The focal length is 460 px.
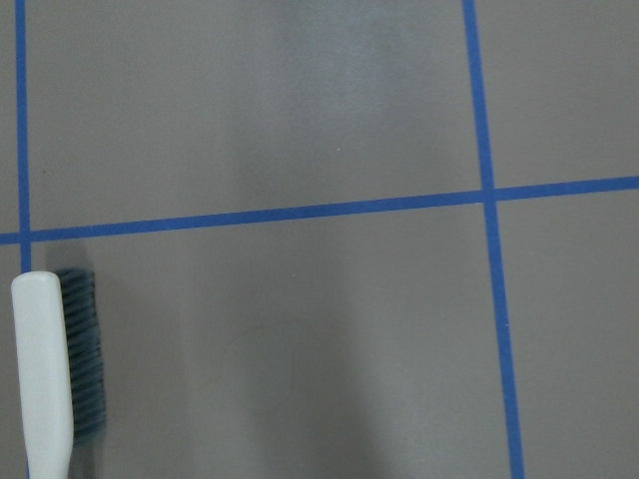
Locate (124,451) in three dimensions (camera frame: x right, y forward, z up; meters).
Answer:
(-0.166, 0.390, -0.181)

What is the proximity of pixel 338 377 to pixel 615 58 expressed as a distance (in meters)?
0.333

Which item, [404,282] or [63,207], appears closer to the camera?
[404,282]

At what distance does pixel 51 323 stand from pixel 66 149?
0.514ft

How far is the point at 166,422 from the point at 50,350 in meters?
0.110

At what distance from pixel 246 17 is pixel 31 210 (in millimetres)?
253

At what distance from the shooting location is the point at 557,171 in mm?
360

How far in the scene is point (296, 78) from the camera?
15.17 inches

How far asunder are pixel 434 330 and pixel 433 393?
5.0 centimetres

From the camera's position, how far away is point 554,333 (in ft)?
1.172

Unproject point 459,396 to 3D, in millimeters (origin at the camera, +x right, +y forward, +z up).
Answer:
(109, 363, -125)

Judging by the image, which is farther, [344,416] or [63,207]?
[63,207]

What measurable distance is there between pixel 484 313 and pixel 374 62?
0.221m

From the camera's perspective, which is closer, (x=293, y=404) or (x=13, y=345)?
(x=293, y=404)

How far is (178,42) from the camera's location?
0.398 metres

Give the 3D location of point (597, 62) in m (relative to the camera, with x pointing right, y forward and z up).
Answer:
(0.216, 0.360, 0.138)

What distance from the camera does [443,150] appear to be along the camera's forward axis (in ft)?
1.215

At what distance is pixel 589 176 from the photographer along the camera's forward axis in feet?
1.173

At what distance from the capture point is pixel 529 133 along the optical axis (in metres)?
0.363

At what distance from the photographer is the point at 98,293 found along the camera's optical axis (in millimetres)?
398

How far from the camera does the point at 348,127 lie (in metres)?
0.379
